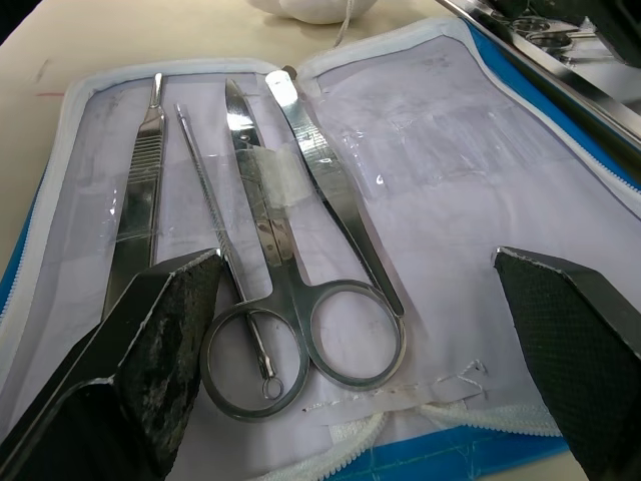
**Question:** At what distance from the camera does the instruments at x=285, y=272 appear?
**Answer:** 4.0 in.

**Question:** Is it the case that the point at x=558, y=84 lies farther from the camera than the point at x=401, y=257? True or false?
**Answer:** True.

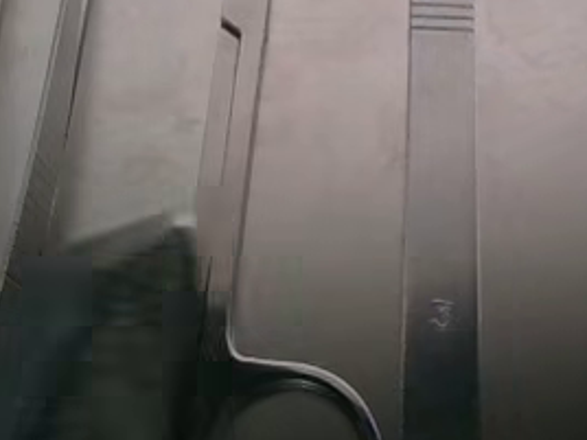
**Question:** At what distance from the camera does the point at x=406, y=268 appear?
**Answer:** 4.2 in.

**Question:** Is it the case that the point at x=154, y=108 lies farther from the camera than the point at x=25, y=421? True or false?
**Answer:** True.

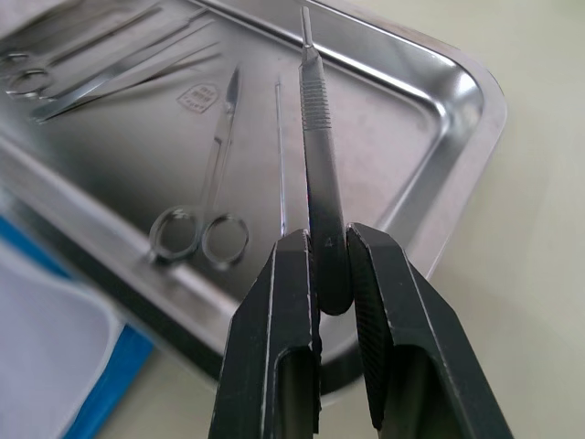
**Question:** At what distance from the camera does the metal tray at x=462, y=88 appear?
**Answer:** 8.1 in.

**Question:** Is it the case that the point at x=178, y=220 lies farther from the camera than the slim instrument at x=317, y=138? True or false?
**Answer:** True.

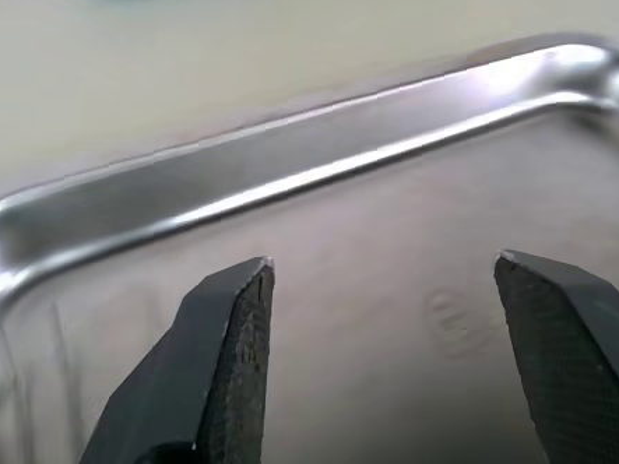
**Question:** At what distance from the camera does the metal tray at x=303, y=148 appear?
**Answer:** 7.9 in.

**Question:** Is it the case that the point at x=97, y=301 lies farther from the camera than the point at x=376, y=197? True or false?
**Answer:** False.

